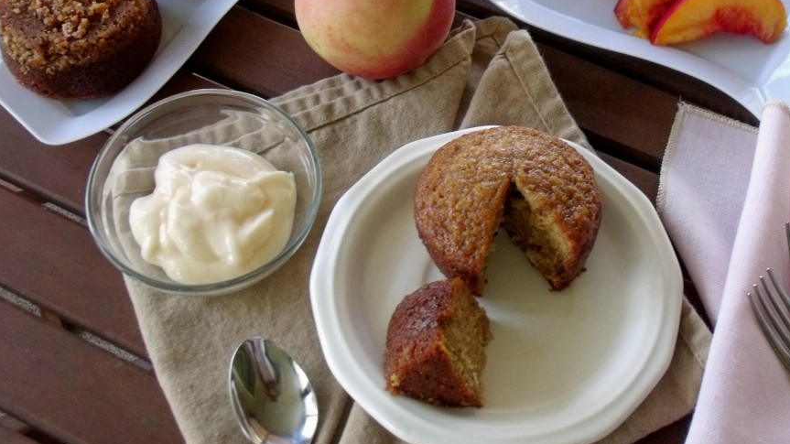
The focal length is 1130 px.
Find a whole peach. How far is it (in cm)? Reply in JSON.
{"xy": [375, 0], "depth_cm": 52.7}
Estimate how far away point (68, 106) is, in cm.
54.9
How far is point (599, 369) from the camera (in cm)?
48.1
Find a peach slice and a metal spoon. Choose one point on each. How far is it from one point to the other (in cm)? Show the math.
Peach slice: pixel (722, 14), depth: about 55.9 cm
Metal spoon: pixel (278, 409), depth: about 47.0 cm
Difference across the image: about 27.0 cm
Depth difference = 55.9 - 47.0 = 8.9 cm
Distance = sqrt(difference across the image^2 + depth difference^2) = sqrt(27.0^2 + 8.9^2) = 28.4 cm
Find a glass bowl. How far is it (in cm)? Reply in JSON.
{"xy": [186, 129], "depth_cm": 53.7}
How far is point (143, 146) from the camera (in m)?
0.524
